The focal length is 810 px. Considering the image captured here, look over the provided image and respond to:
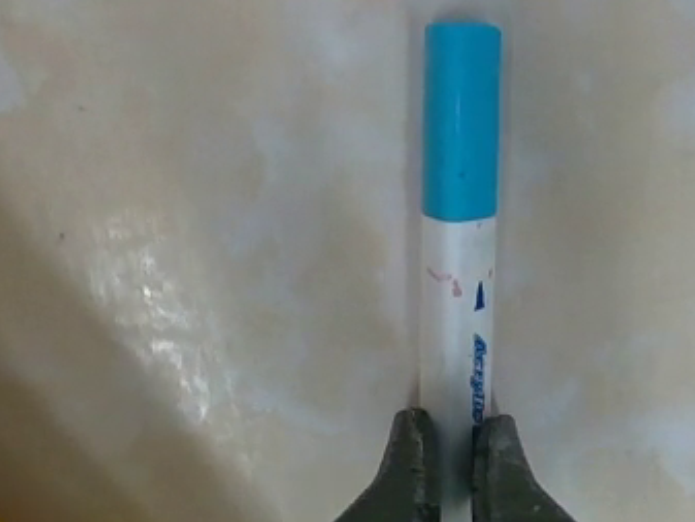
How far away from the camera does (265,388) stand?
0.15 metres

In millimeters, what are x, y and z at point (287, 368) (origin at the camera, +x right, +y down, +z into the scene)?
(-11, 20, 151)

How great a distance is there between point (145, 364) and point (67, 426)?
21mm

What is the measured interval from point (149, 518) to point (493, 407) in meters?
0.07

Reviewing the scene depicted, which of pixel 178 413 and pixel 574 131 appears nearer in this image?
pixel 574 131

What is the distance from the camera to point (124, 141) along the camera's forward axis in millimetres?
146

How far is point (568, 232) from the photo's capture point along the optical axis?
139mm

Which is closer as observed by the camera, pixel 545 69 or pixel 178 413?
pixel 545 69

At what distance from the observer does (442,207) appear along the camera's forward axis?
130 millimetres

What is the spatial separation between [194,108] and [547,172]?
6.1 centimetres

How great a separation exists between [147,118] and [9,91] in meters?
0.02

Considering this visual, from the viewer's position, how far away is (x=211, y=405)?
0.15m

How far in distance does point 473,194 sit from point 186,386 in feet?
0.22

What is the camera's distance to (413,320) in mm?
146

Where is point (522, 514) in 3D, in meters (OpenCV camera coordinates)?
(0.021, 0.030, 0.092)

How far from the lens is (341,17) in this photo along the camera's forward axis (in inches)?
5.38

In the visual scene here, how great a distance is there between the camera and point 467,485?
10.4 centimetres

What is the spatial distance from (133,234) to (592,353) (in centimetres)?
8.5

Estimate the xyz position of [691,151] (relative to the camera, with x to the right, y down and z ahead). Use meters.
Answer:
(0.059, -0.019, 0.133)

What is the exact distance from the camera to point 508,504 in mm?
96

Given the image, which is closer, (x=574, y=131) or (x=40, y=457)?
(x=574, y=131)
